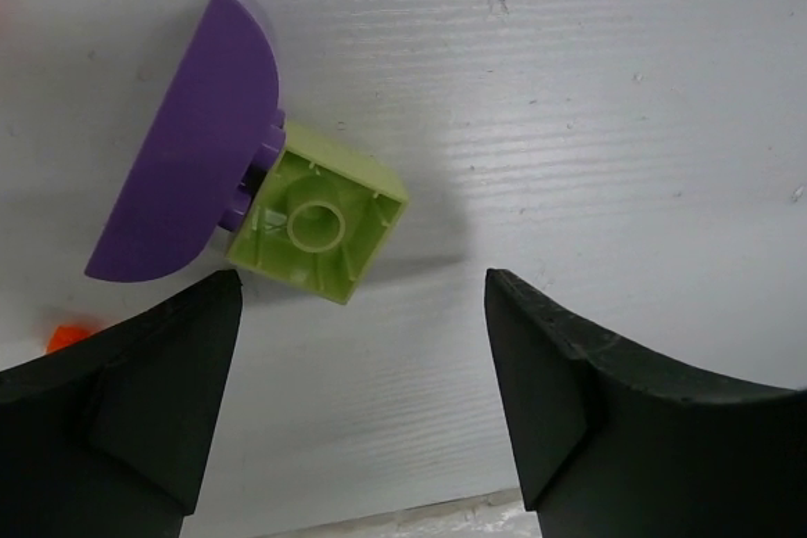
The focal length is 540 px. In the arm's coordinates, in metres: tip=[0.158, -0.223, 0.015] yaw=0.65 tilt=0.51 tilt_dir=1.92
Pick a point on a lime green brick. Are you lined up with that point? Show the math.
Lime green brick: pixel (314, 212)
Going straight down, the gripper lands at: (355, 269)
Gap right in the image ≈ -0.011 m
Gap up in the image ≈ 0.026 m
Image right, in the arm's axes = (cos(yaw), sin(yaw)) = (cos(0.65), sin(0.65)) = (0.796, 0.605)
Image up, in the arm's axes = (-sin(yaw), cos(yaw)) = (-0.605, 0.796)
Move = gap right * image right + gap up * image up = -0.011 * (0.796, 0.605) + 0.026 * (-0.605, 0.796) = (-0.024, 0.014) m
Target = tip + move = (0.158, -0.223) + (-0.024, 0.014) = (0.134, -0.209) m
Length of the move = sqrt((-0.024)^2 + 0.014^2) = 0.028 m
Lined up (within 0.02 m)? 0.028 >= 0.02, so no
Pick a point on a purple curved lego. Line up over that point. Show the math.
Purple curved lego: pixel (189, 146)
Going straight down, the gripper lands at: (355, 269)
Gap right in the image ≈ -0.034 m
Gap up in the image ≈ 0.047 m
Image right, in the arm's axes = (cos(yaw), sin(yaw)) = (cos(0.65), sin(0.65)) = (0.796, 0.605)
Image up, in the arm's axes = (-sin(yaw), cos(yaw)) = (-0.605, 0.796)
Move = gap right * image right + gap up * image up = -0.034 * (0.796, 0.605) + 0.047 * (-0.605, 0.796) = (-0.055, 0.017) m
Target = tip + move = (0.158, -0.223) + (-0.055, 0.017) = (0.103, -0.206) m
Length of the move = sqrt((-0.055)^2 + 0.017^2) = 0.058 m
Lined up before moving (within 0.02 m)? 0.058 >= 0.02, so no
